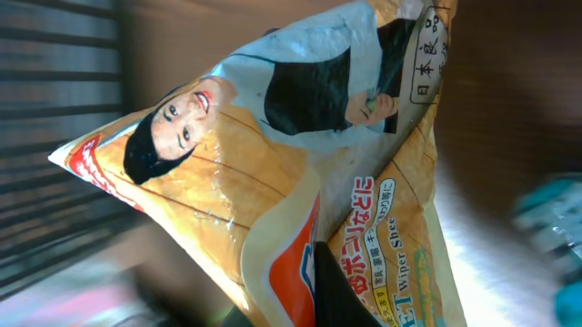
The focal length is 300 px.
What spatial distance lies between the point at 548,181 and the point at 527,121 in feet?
0.101

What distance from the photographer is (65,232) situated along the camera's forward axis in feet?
1.119

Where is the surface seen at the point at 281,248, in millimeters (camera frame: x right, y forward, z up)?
(-2, 70, -21)

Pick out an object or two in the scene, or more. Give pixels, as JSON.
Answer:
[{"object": "packet", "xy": [300, 155]}]

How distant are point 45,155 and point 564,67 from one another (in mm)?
416

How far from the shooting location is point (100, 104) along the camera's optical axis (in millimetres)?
333

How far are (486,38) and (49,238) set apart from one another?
438mm

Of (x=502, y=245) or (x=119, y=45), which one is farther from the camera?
(x=119, y=45)

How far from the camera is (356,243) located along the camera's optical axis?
10.5 centimetres

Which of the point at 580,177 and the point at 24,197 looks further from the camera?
the point at 24,197

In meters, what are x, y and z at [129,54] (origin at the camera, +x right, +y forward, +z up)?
(-0.186, 0.343, 0.127)

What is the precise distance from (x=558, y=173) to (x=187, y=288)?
0.430 metres

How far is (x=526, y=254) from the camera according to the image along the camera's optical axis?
0.500ft

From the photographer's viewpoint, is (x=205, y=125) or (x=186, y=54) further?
(x=186, y=54)

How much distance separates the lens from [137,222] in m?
0.418

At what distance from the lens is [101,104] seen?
33.4 cm

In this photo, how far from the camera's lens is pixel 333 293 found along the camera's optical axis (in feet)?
0.210

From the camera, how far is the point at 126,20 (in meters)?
0.330
